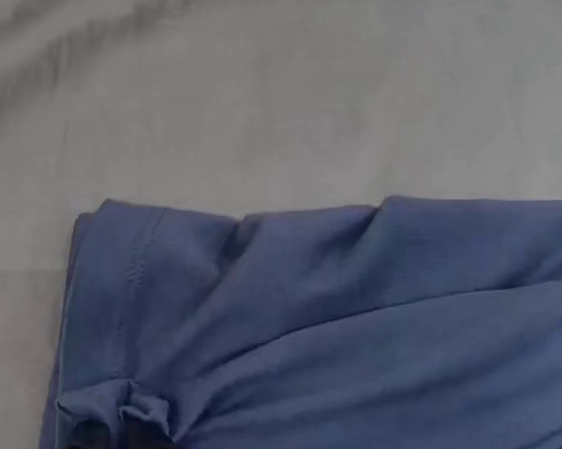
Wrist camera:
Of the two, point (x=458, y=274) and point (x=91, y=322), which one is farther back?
Point (x=458, y=274)
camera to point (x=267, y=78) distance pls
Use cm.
Approx. 18.8 cm
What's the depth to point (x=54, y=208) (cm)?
Approx. 12.3 cm
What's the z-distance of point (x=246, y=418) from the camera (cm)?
Approx. 12.0 cm
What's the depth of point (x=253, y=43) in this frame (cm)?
Approx. 19.8 cm
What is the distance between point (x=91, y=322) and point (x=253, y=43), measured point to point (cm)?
Approx. 15.6 cm
